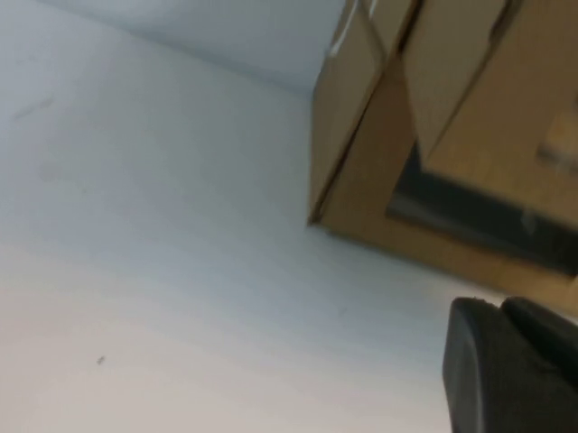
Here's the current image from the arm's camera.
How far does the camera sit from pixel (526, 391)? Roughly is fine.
0.08 metres

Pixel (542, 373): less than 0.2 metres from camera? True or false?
true

